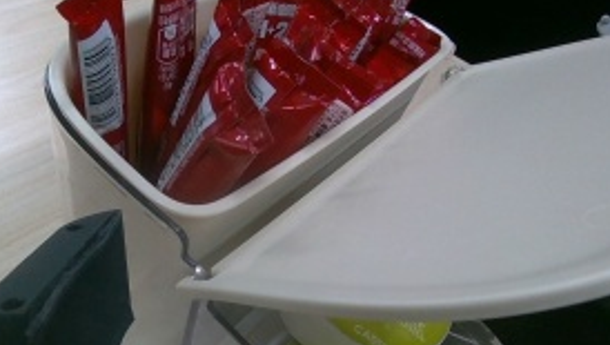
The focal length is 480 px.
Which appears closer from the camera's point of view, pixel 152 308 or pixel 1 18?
pixel 152 308

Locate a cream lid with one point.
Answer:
(508,183)

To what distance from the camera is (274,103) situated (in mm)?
132

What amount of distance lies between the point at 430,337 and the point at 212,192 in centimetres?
7.0

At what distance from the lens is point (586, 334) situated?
70 millimetres

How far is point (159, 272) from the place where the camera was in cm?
11.6

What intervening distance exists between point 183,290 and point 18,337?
48 millimetres

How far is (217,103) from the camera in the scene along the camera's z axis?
116 mm

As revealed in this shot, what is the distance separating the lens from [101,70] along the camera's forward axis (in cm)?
12.1

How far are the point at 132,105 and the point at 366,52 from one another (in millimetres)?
94

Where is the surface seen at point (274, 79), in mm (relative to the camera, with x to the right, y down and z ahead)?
(-8, -25, 133)

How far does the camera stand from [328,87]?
12.8 centimetres

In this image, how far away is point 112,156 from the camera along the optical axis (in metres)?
0.107

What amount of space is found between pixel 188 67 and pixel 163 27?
0.067ft

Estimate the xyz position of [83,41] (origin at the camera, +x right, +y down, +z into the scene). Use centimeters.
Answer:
(-5.2, -3.1, 11.1)

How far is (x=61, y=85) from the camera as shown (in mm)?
119

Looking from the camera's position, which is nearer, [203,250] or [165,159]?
[203,250]

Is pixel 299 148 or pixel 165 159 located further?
pixel 165 159
